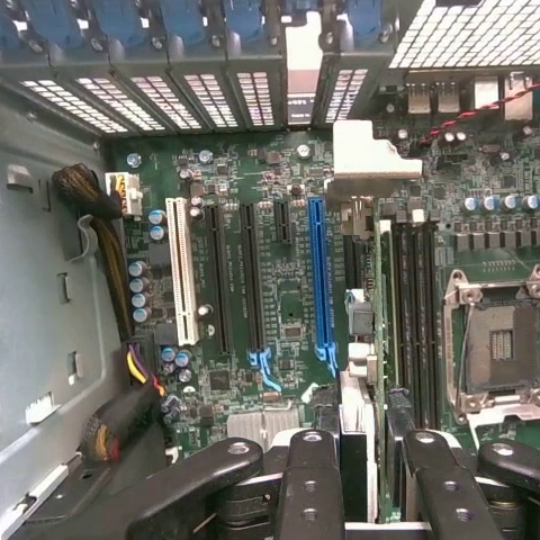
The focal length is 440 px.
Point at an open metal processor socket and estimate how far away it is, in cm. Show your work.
Location: (505, 342)
Opposite edges: (497, 282), (503, 405)
Span in pixels = √((503 - 497)² + (405 - 282)²) = 123 px
True span ≈ 8.0 cm
Distance = focal length × true span / span in pixels = 440 × 8.0 / 123 = 28.6 cm
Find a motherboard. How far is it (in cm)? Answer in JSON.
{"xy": [278, 305], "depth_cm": 27.3}
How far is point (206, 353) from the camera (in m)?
0.271
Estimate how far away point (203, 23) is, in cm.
15.0
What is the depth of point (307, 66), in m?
0.172
